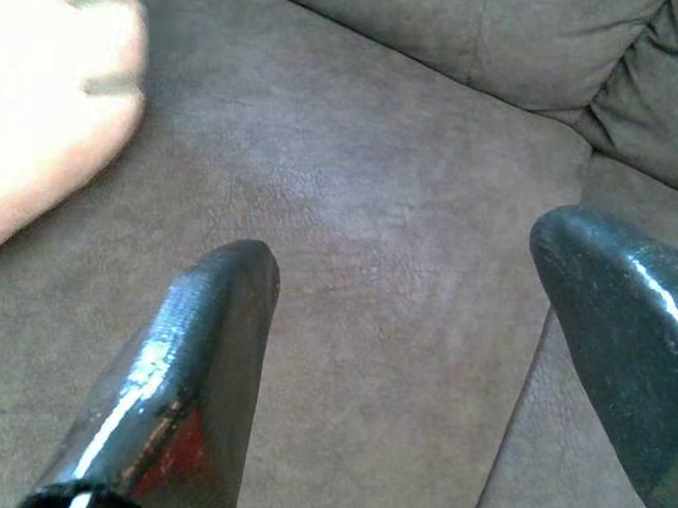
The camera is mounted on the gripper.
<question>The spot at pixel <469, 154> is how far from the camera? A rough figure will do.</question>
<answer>38 centimeters</answer>
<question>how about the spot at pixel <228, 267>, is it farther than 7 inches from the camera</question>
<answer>no</answer>
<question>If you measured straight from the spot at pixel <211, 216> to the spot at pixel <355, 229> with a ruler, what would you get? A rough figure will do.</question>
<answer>9 centimeters</answer>
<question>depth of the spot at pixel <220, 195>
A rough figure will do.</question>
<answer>32 centimeters</answer>
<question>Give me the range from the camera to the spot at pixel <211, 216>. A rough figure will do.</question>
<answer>31 centimeters</answer>
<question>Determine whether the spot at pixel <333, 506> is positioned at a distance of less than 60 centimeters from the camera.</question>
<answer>yes</answer>
